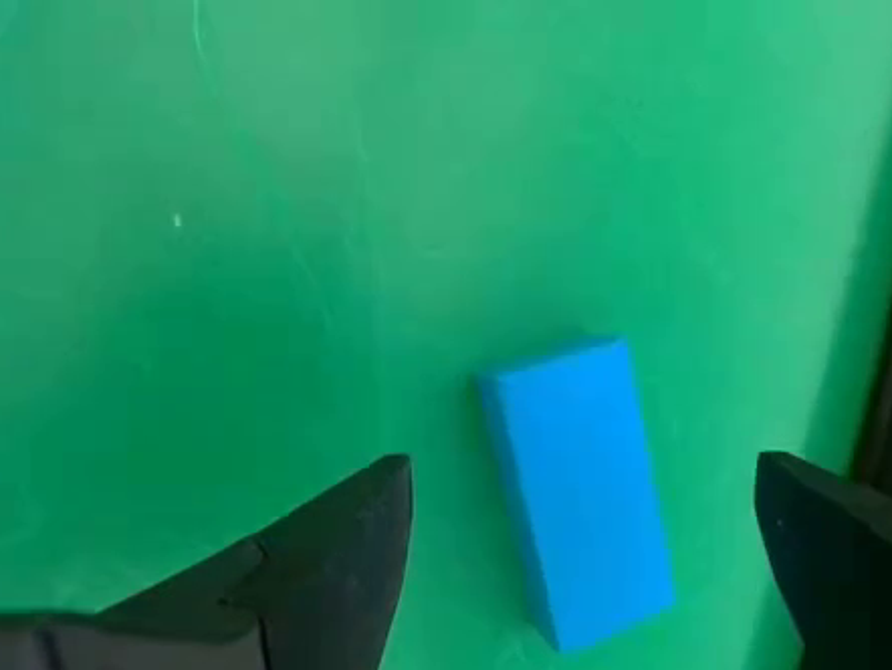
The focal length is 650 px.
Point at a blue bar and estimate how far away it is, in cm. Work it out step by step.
Location: (580, 491)
Edge pixels: (550, 355), (617, 632)
Size in pixels = √((617 - 550)² + (632 - 355)²) = 285 px
Real size ≈ 6.0 cm
Distance = focal length · real size / size in pixels = 650 · 6.0 / 285 = 13.7 cm
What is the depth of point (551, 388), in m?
0.124
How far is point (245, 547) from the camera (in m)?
0.071
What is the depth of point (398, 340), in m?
0.126
